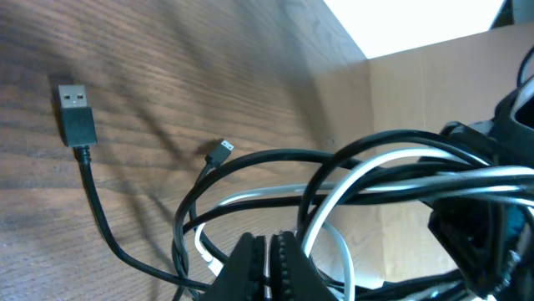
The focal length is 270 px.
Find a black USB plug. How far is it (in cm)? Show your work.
Location: (77, 112)
Endpoints: (72, 85), (81, 146)
Size in pixels = sqrt((81 - 72)^2 + (146 - 85)^2) = 62 px
Real size ≈ 3.5 cm
Depth = focal length * real size / size in pixels = 270 * 3.5 / 62 = 15.2 cm
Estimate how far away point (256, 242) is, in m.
0.084
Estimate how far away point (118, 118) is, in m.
0.177
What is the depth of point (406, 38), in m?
0.843
